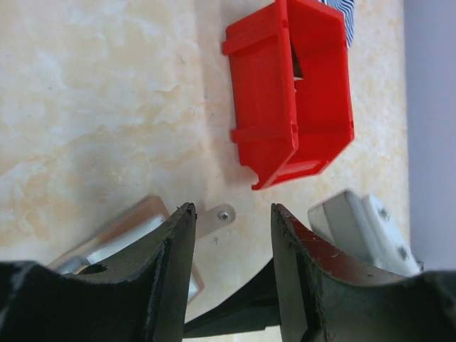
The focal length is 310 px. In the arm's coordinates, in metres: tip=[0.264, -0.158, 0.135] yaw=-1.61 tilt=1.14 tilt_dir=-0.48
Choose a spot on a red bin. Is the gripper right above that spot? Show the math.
Red bin: pixel (293, 132)
Spot straight below the gripper: (122, 205)
Error right in the picture: about 0.116 m
Error up in the picture: about 0.065 m
Picture right, in the arm's axes = (cos(yaw), sin(yaw)) = (cos(-1.61), sin(-1.61)) = (-0.039, -0.999)
Picture up, in the arm's axes = (-sin(yaw), cos(yaw)) = (0.999, -0.039)
Move = error right * picture right + error up * picture up = 0.116 * (-0.039, -0.999) + 0.065 * (0.999, -0.039) = (0.060, -0.118) m
Goal = tip + move = (0.264, -0.158) + (0.060, -0.118) = (0.324, -0.276) m
Distance to move = sqrt(0.060^2 + (-0.118)^2) = 0.132 m
Lined up (within 0.02 m)? 0.132 >= 0.02, so no
